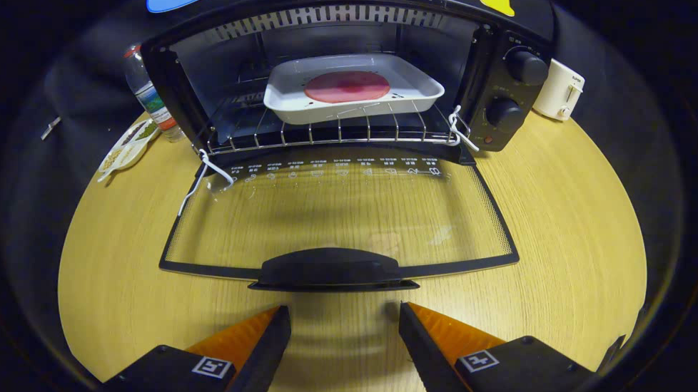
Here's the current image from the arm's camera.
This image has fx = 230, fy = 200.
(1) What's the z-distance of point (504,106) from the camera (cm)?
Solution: Point (504,106) sits about 16.5 cm away.
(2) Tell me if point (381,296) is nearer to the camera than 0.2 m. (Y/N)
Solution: Y.
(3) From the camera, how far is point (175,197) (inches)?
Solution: I'd estimate 8.8 in.
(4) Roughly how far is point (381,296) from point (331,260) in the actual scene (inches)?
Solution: I get 1.9 in.
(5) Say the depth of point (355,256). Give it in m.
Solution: Roughly 0.166 m from the viewpoint.
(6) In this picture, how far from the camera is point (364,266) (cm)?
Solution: About 15.9 cm.
